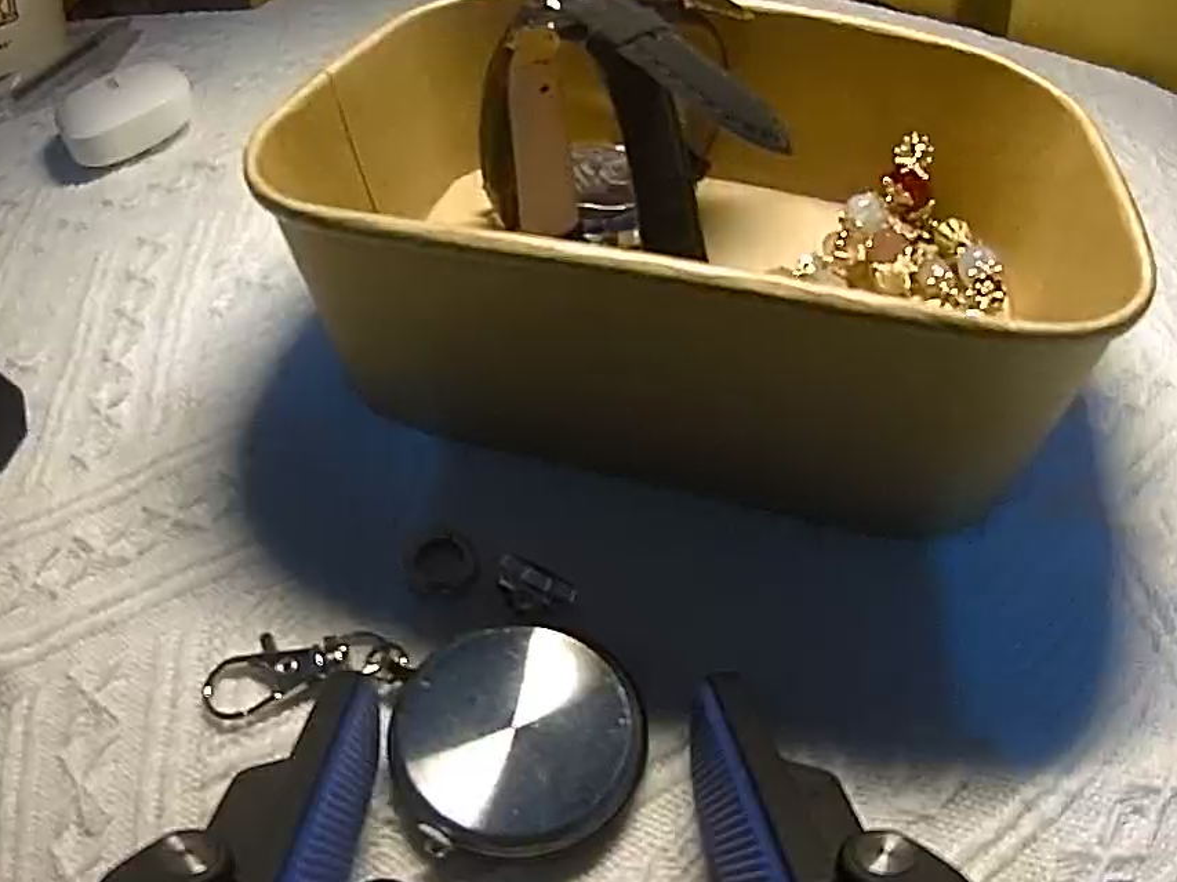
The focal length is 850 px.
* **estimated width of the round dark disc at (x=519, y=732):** 37 millimetres
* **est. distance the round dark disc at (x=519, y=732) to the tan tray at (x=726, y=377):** 60 millimetres
